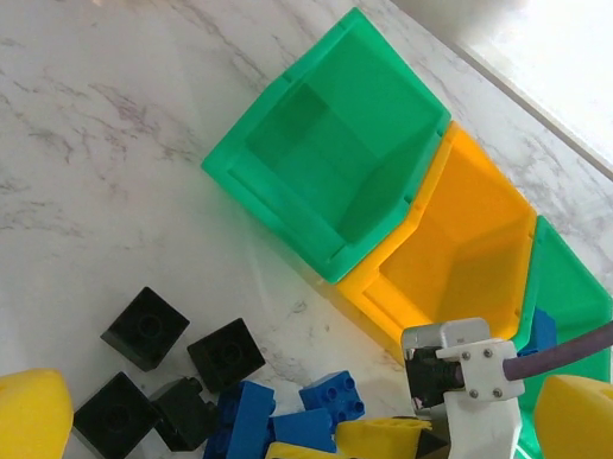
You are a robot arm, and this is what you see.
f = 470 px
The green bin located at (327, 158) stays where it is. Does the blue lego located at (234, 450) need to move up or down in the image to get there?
Up
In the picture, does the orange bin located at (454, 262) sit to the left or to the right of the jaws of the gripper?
Right
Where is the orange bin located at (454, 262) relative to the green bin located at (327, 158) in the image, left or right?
Right
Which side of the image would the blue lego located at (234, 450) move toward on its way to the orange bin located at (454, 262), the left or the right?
Right
